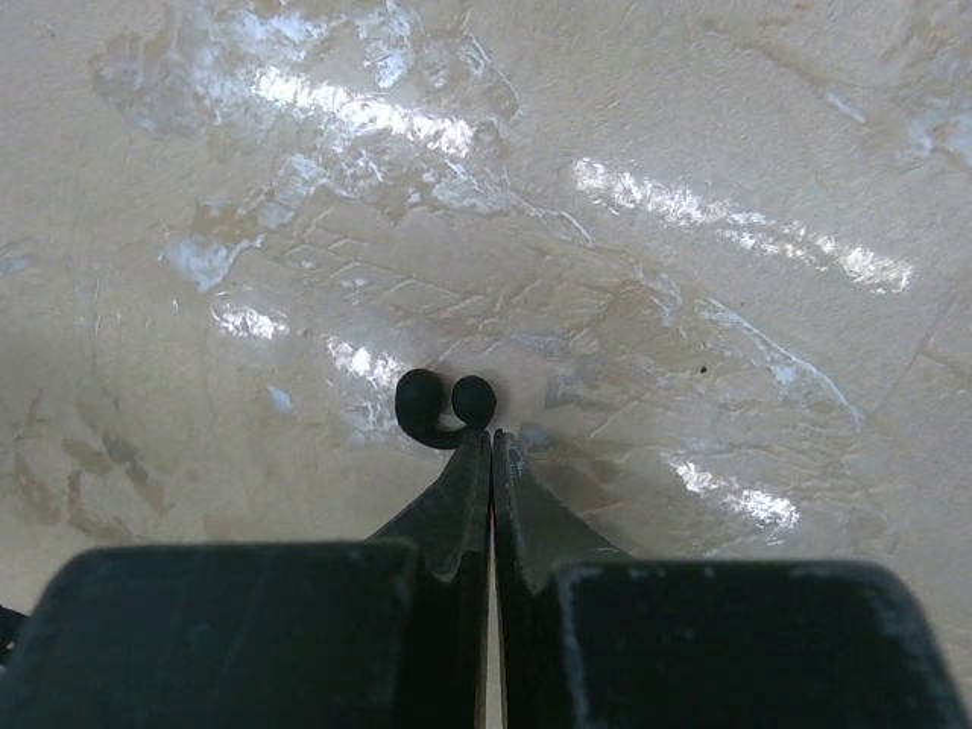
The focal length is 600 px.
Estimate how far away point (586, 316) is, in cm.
15.9
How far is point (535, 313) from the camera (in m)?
0.161
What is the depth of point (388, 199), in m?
0.163
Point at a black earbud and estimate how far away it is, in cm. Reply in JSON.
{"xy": [419, 394], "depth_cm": 16.1}
